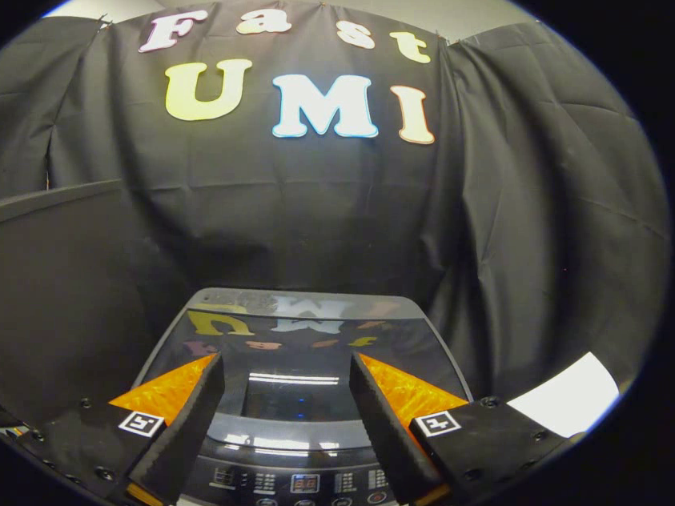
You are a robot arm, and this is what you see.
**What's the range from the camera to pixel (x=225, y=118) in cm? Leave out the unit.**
69

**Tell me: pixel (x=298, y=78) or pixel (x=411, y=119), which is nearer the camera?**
pixel (x=298, y=78)

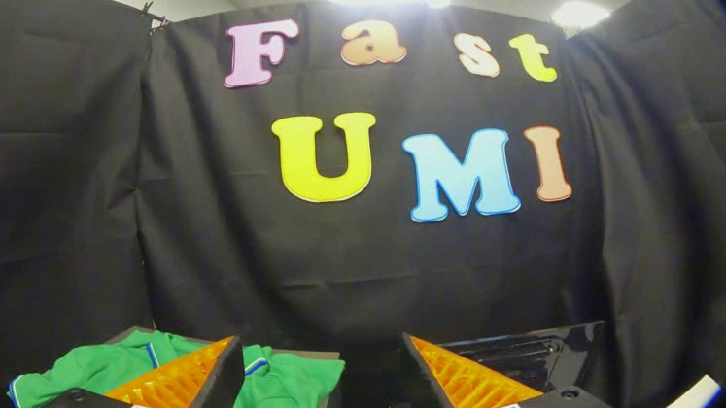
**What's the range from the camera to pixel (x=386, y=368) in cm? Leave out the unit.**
90

